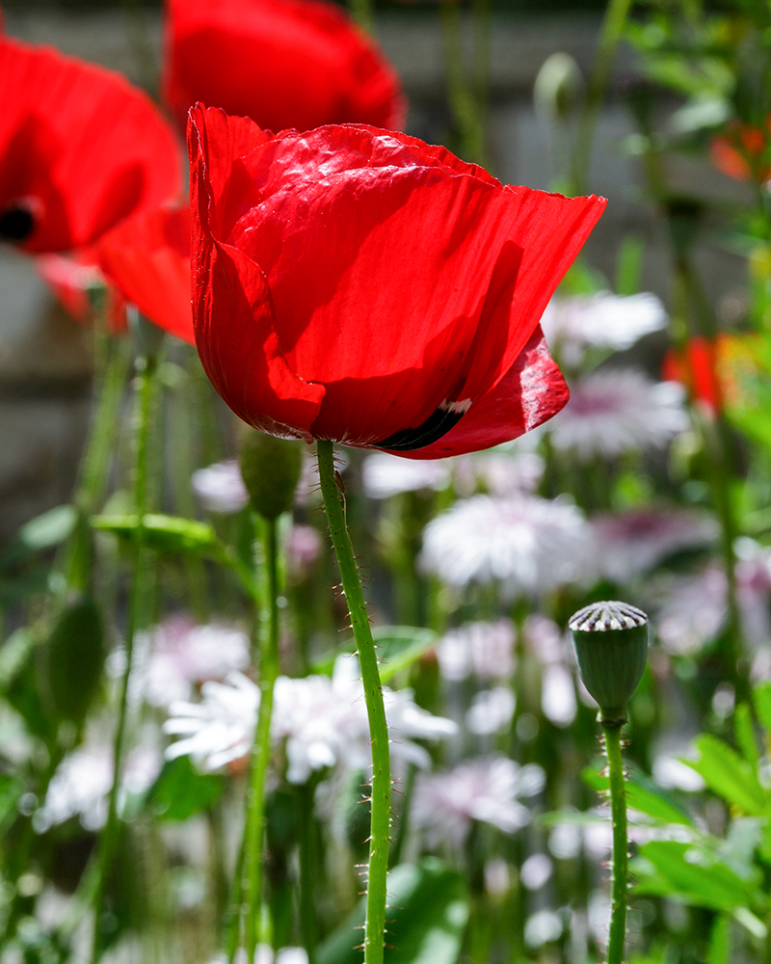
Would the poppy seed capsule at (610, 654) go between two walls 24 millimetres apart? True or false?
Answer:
true
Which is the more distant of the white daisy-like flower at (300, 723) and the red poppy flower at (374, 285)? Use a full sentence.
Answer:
Between the red poppy flower at (374, 285) and the white daisy-like flower at (300, 723), the one that lies farther from the camera is the white daisy-like flower.
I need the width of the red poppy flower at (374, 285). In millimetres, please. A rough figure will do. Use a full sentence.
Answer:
A gripper closing on the red poppy flower at (374, 285) needs an opening of about 56 millimetres.
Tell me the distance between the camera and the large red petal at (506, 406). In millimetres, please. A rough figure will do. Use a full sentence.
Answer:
The distance between the lens and the large red petal at (506, 406) is 243 millimetres.
